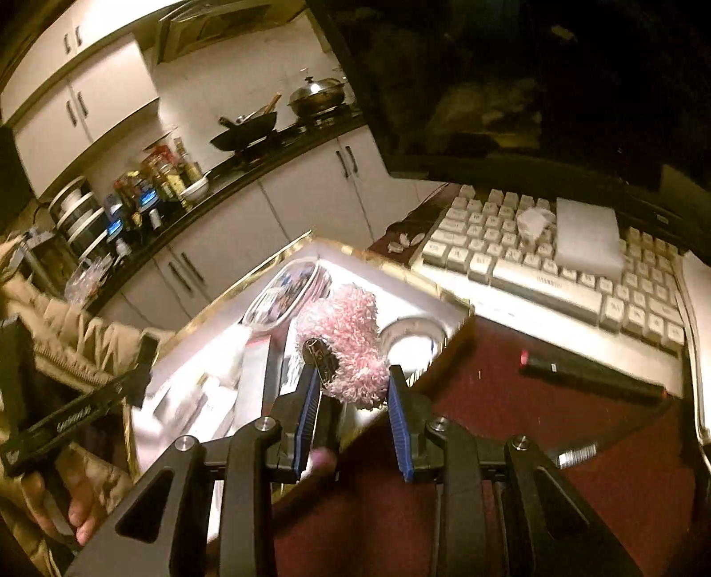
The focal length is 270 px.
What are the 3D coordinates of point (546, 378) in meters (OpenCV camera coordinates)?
(0.143, 0.058, 0.158)

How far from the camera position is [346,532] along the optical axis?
130 millimetres

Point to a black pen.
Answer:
(591, 377)

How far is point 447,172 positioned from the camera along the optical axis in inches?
11.38

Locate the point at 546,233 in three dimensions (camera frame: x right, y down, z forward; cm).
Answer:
(18.3, -6.3, 20.5)

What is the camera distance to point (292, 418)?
0.266ft

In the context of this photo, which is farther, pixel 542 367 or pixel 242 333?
pixel 242 333

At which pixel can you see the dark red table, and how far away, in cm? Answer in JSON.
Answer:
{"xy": [533, 422], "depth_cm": 14.3}

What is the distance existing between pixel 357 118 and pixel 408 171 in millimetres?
908

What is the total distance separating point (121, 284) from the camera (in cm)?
63.8

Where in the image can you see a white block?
(587, 235)

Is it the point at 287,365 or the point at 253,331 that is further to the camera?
the point at 253,331

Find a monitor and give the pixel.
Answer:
(511, 80)

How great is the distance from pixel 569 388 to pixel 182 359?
0.386 metres

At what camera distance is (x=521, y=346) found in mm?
184

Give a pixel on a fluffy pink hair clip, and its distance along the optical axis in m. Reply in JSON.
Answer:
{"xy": [351, 337], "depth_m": 0.114}

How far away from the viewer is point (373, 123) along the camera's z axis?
29.5 centimetres

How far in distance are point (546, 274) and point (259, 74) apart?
158.3 centimetres

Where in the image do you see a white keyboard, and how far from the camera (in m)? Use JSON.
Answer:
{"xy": [553, 269], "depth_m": 0.186}

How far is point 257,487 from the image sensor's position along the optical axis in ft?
0.175

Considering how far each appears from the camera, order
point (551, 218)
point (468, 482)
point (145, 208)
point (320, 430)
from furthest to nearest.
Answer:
point (145, 208), point (551, 218), point (320, 430), point (468, 482)

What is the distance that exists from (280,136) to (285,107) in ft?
1.135

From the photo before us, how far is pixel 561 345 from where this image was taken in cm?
16.5
